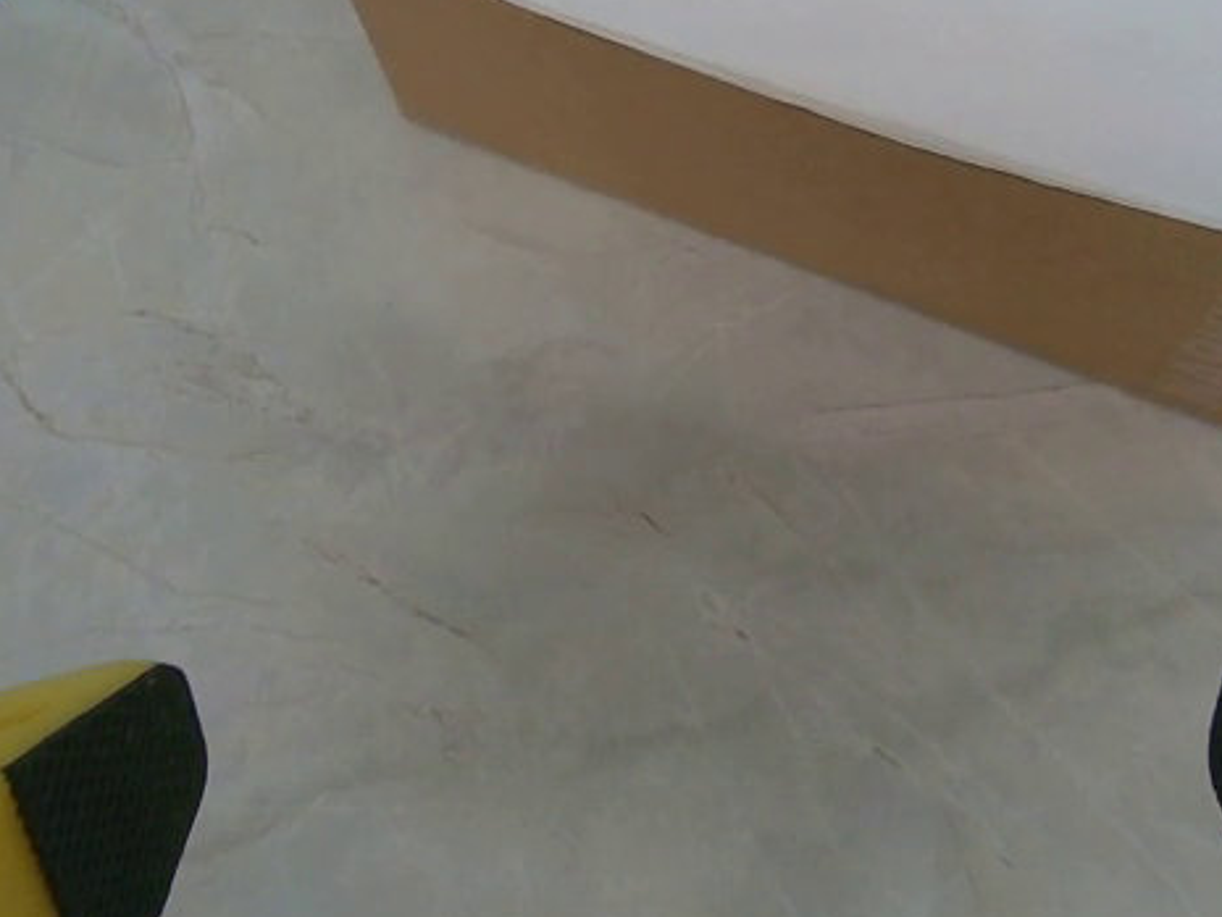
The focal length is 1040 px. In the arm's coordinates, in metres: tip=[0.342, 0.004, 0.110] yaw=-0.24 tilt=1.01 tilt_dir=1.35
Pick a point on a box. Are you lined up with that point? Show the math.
Box: pixel (871, 206)
Spot straight below the gripper: (724, 830)
Gap right in the image ≈ 0.029 m
Gap up in the image ≈ 0.099 m
Image right, in the arm's axes = (cos(yaw), sin(yaw)) = (cos(-0.24), sin(-0.24)) = (0.971, -0.238)
Image up, in the arm's axes = (-sin(yaw), cos(yaw)) = (0.238, 0.971)
Move = gap right × image right + gap up × image up = 0.029 × (0.971, -0.238) + 0.099 × (0.238, 0.971) = (0.052, 0.089) m
Target = tip + move = (0.342, 0.004) + (0.052, 0.089) = (0.394, 0.093) m
Distance to move = √(0.052² + 0.089²) = 0.103 m
Lined up (within 0.02 m)? 0.103 ≥ 0.02, so no
